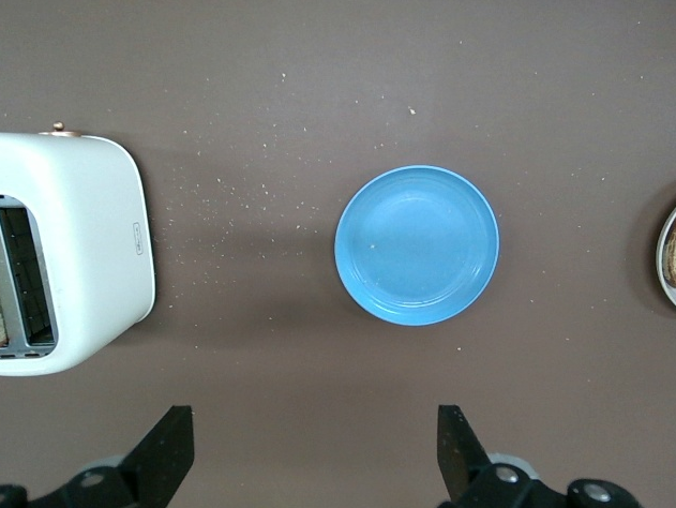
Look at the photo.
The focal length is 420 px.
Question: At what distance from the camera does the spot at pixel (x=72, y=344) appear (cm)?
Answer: 38.1 centimeters

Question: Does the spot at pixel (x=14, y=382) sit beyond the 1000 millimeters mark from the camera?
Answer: no

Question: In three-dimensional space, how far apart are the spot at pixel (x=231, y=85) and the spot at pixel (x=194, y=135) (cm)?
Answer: 7.4 centimeters

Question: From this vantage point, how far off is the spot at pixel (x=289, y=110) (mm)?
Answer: 488 millimeters

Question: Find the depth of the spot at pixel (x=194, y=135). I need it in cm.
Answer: 49.4 centimeters

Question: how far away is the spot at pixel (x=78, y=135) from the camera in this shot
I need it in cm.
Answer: 47.7 centimeters

